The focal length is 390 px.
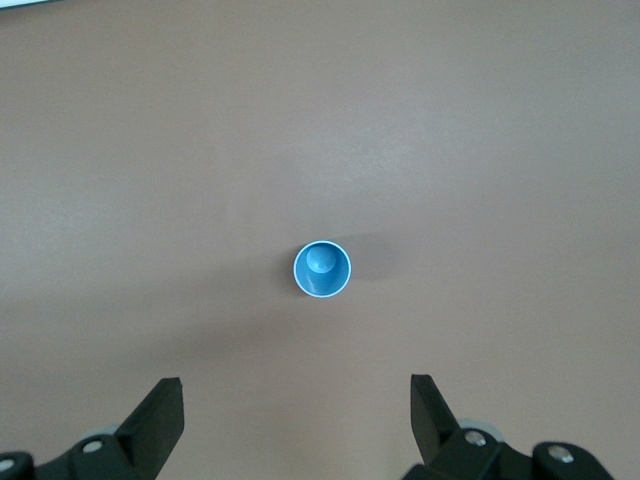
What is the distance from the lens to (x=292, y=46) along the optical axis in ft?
1.934

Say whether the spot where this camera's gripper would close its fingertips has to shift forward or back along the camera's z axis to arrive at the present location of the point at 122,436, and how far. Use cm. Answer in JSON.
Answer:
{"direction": "back", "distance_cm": 5.1}

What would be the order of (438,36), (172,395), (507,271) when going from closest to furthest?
(172,395)
(438,36)
(507,271)

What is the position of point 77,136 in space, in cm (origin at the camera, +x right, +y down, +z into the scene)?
(-38.7, -16.6, 60.6)

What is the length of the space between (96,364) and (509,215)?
28.52 inches

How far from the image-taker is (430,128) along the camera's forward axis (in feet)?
1.981

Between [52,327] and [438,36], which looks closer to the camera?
[438,36]

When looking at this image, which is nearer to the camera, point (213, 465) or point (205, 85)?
point (205, 85)

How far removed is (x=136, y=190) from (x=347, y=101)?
36.2 cm

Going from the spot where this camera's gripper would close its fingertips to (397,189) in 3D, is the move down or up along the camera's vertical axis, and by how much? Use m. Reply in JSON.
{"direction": "up", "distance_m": 0.143}

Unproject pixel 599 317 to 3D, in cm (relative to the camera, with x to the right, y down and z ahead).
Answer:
(46.0, 12.6, 63.6)

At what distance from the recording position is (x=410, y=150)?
609 mm

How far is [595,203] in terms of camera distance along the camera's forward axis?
0.614 metres

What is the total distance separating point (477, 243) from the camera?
2.047 ft

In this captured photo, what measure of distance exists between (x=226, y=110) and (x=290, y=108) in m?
0.100

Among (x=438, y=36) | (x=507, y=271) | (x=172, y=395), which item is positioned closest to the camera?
(x=172, y=395)

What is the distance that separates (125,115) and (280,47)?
0.867ft

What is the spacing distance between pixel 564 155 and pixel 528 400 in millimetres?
410

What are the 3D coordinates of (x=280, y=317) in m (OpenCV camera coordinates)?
(-0.069, 0.125, 0.639)

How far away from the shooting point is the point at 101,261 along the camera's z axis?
627 mm

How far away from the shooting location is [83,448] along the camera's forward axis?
10.3 cm

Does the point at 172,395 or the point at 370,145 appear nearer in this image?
the point at 172,395

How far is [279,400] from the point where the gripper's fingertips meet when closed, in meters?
0.534

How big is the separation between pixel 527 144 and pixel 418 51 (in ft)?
0.735

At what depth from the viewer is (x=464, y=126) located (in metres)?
0.602

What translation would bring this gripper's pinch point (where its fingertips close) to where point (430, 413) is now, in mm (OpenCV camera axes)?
(45, -6, -43)

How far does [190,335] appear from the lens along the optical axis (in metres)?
0.641
